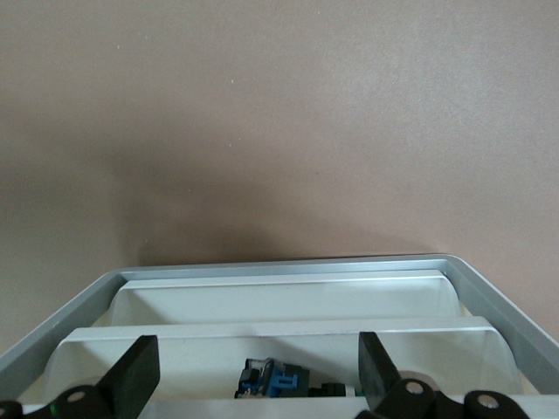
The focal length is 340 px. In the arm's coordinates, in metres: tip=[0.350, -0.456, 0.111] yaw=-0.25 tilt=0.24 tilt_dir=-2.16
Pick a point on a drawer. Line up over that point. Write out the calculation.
Drawer: pixel (288, 345)
Going straight down, the gripper lands at: (260, 341)
Gap right in the picture ≈ 0.012 m
Gap up in the picture ≈ -0.023 m
Picture right, in the arm's axes = (cos(yaw), sin(yaw)) = (cos(-0.25), sin(-0.25)) = (0.969, -0.247)
Picture up, in the arm's axes = (-sin(yaw), cos(yaw)) = (0.247, 0.969)
Move = gap right × picture right + gap up × picture up = 0.012 × (0.969, -0.247) + (-0.023) × (0.247, 0.969) = (0.006, -0.025) m
New position = tip + move = (0.350, -0.456) + (0.006, -0.025) = (0.356, -0.481) m
Length of the move = √(0.006² + (-0.025)²) = 0.026 m
Lined up before the move (within 0.02 m)? 0.026 ≥ 0.02, so no
